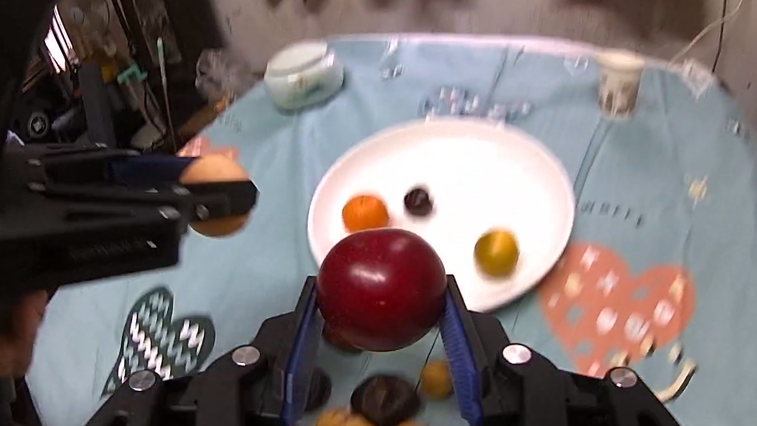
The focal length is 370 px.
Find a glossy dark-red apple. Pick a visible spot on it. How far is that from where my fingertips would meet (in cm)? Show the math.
Where the fingertips would meet: pixel (386, 294), depth ~ 12.9 cm
Glossy dark-red apple: pixel (381, 290), depth ~ 9.6 cm
Ahead = object depth - fingertip depth = 9.6 - 12.9 = -3.3 cm
Right of the fingertips ~ -0.2 cm
Down from the fingertips ~ -1.1 cm
Total distance = sqrt(ahead**2 + right**2 + down**2) = sqrt((-3.3)**2 + (-0.2)**2 + (-1.1)**2) = 3.5 cm
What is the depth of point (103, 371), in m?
0.280
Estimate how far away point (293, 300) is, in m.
0.323
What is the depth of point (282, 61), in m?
0.565
